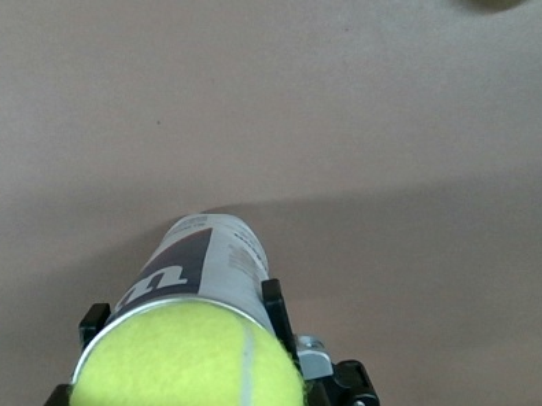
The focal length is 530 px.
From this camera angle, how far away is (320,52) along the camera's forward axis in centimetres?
35.3

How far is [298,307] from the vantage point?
1.272ft

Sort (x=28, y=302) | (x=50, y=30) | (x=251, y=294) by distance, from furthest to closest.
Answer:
(x=28, y=302) > (x=50, y=30) > (x=251, y=294)

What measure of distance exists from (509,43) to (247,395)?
31.6 cm

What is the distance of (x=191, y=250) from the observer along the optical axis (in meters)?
0.219

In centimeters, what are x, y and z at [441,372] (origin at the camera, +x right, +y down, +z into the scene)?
(12.4, 12.5, 39.9)

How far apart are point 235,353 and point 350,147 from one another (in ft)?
0.836

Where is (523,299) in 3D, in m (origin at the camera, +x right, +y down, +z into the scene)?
(0.177, 0.069, 0.389)

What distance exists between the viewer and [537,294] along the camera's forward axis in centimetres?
38.8

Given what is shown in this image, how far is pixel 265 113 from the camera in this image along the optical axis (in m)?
0.360

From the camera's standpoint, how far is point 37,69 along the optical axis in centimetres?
35.0

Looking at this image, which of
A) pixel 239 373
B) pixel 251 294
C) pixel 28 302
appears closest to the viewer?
pixel 239 373

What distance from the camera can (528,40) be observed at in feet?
1.165

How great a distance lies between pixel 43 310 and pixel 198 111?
19.0 centimetres

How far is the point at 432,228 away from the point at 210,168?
159mm

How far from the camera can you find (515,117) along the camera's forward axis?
0.364m

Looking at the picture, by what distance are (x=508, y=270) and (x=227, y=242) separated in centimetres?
23.1

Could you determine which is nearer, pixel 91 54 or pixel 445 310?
pixel 91 54

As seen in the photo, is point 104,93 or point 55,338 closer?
point 104,93

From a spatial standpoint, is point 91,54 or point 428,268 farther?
point 428,268

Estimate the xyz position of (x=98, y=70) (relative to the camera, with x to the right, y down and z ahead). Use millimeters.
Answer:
(-117, -90, 351)

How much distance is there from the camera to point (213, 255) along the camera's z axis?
20.5 centimetres

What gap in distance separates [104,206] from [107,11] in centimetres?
13.2
